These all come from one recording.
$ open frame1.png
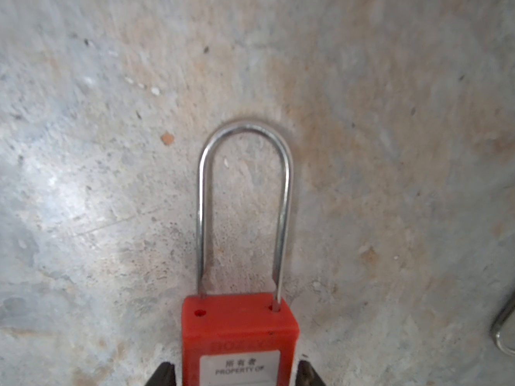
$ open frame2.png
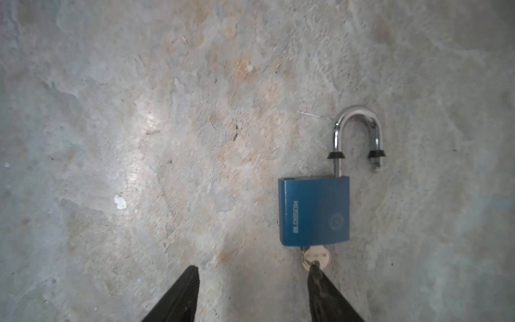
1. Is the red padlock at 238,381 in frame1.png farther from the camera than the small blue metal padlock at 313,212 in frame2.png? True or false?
false
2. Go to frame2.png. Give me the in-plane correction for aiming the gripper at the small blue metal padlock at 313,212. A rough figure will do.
right by 41 millimetres, up by 18 millimetres
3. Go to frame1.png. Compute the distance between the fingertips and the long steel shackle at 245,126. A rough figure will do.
82 millimetres
